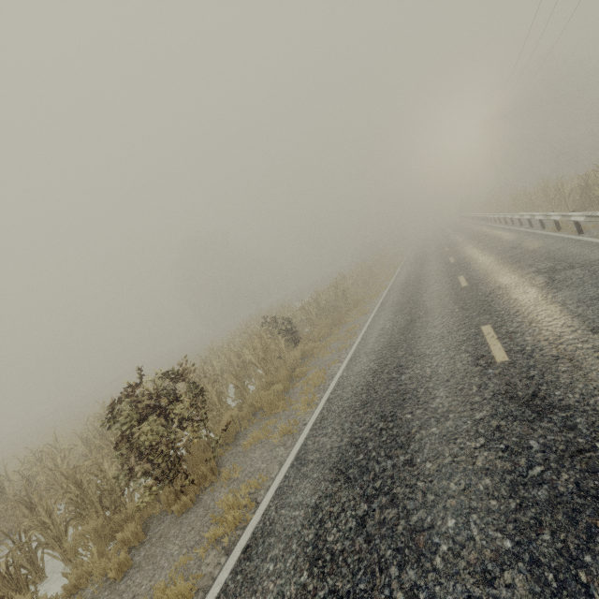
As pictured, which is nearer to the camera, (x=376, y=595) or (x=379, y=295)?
(x=376, y=595)

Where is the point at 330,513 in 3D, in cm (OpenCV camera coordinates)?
(38, 256, 359)

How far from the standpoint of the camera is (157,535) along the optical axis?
16.8ft

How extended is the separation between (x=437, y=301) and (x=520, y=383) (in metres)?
5.91

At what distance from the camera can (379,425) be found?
189 inches

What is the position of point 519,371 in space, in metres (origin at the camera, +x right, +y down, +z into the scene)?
(3.26, 1.06, 4.43)

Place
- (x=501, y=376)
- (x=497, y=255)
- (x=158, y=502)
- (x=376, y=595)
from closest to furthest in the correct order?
(x=376, y=595) < (x=501, y=376) < (x=158, y=502) < (x=497, y=255)

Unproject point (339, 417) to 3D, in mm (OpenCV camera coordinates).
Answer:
(757, 2253, 5699)

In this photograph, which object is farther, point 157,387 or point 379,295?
point 379,295

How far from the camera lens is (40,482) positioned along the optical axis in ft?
30.3

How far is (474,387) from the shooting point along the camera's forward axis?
14.9 ft

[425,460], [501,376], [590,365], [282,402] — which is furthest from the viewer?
[282,402]

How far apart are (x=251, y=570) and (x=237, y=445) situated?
384cm

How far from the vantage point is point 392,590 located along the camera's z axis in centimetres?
248

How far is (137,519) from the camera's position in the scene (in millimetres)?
5336

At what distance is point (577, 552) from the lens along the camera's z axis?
2156 millimetres

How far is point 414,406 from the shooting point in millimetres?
4820

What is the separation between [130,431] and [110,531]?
5.82 ft

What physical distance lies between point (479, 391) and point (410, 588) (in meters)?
2.81

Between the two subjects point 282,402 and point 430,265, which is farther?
point 430,265

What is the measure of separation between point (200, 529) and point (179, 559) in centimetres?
59

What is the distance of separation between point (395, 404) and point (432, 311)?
483 cm
